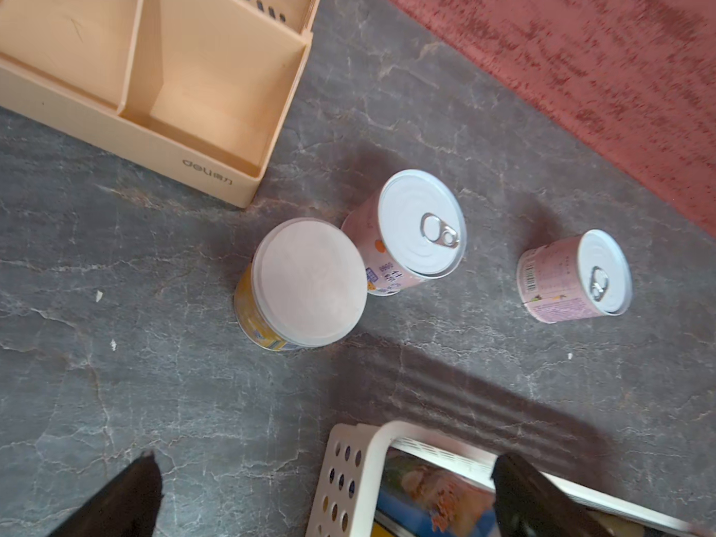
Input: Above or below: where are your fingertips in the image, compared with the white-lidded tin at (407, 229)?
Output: below
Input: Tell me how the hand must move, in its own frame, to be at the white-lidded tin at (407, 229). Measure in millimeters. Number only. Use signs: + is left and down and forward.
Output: (-56, -6, 164)
